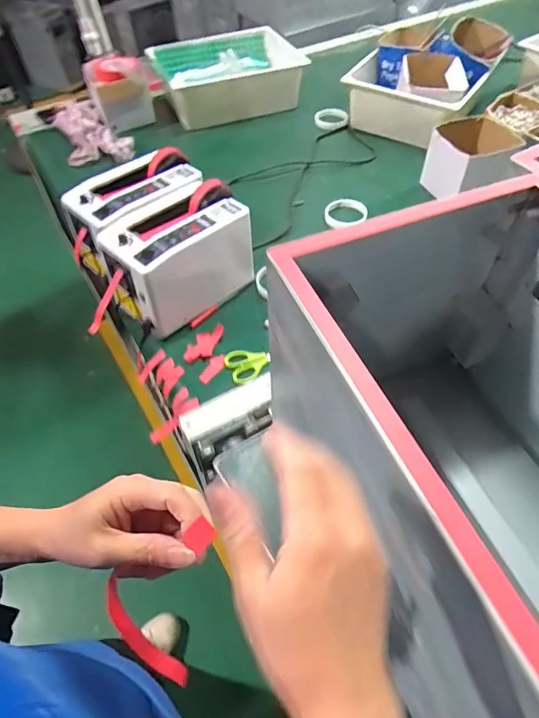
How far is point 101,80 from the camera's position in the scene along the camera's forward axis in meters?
1.202

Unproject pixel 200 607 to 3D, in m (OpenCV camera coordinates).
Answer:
(-0.156, 0.559, 1.064)

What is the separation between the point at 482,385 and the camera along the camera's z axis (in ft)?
2.145

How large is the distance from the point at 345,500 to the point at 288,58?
136.3 centimetres

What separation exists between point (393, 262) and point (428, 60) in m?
0.852

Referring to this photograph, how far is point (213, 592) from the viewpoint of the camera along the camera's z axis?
106.0cm

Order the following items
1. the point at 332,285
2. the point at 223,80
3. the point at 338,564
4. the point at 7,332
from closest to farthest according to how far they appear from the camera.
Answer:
1. the point at 338,564
2. the point at 332,285
3. the point at 223,80
4. the point at 7,332

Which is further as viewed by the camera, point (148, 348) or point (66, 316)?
point (66, 316)

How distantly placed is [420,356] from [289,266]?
0.362 m

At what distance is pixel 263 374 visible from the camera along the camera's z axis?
0.709 metres

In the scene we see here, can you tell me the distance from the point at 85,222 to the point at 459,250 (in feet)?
1.829

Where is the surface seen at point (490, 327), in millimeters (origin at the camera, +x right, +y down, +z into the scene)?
(281, -41, 602)

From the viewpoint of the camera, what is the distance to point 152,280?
67.9cm

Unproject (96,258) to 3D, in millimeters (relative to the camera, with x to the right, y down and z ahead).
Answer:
(-295, -172, 807)

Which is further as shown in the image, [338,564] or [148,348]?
[148,348]

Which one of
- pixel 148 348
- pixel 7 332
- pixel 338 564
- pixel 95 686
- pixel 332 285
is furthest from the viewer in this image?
pixel 7 332

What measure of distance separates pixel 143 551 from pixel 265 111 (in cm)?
127.0

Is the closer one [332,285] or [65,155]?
[332,285]

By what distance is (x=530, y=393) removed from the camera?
60.4cm

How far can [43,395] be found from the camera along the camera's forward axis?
170.9 centimetres

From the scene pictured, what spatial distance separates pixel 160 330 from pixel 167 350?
0.038 meters

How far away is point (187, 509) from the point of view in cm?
29.5

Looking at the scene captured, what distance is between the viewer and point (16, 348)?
1.744 meters
